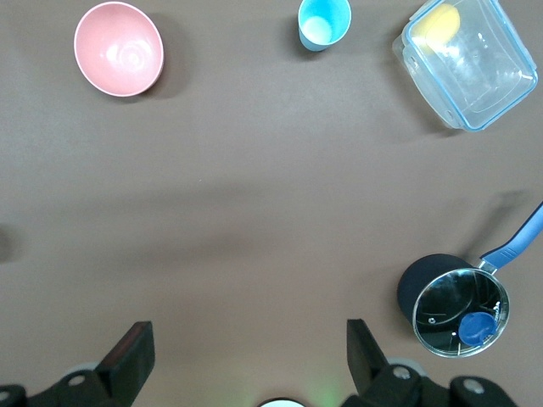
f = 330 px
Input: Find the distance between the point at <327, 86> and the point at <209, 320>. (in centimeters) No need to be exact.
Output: Around 50 cm, point to point.
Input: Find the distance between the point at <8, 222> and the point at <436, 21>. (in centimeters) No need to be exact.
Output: Around 83 cm, point to point.
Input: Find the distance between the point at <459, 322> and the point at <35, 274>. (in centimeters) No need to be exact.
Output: Around 78 cm, point to point.
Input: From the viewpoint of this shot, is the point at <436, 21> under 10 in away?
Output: No.
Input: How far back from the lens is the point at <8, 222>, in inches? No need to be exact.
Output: The point at <8, 222> sits about 24 in away.
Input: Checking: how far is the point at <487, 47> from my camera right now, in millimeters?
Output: The point at <487, 47> sits about 527 mm away.
